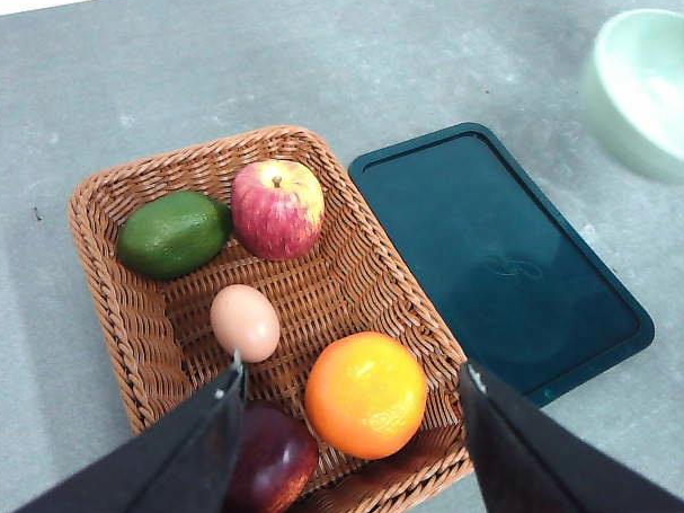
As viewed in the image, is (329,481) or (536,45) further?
(536,45)

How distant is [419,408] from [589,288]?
221 mm

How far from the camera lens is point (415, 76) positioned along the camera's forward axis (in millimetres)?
579

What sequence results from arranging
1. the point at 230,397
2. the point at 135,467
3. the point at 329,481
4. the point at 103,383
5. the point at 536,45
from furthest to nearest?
the point at 536,45
the point at 103,383
the point at 329,481
the point at 230,397
the point at 135,467

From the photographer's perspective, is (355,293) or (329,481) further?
(355,293)

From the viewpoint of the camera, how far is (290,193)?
368 millimetres

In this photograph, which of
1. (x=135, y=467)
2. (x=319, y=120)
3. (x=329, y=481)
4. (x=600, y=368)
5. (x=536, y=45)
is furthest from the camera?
(x=536, y=45)

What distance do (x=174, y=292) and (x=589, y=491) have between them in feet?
1.189

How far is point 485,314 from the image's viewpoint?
1.366ft

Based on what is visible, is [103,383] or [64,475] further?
[103,383]

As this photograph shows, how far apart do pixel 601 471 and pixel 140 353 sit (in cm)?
29.9

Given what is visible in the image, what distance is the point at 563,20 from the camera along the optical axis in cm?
66.6

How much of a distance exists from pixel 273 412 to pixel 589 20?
661 mm

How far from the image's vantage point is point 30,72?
1.734 ft

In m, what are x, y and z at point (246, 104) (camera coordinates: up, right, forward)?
(0.157, -0.098, 0.531)

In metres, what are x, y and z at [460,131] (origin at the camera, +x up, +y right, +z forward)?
(0.129, 0.122, 0.524)

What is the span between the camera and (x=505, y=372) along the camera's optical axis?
0.391 metres

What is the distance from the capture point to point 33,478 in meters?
0.332

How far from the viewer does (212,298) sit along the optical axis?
0.396 meters

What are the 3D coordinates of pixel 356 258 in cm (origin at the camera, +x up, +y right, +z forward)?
(-0.2, 1.1, 39.2)

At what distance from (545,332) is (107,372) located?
335 millimetres

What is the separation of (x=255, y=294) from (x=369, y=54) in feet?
1.182

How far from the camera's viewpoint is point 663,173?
32.8 centimetres
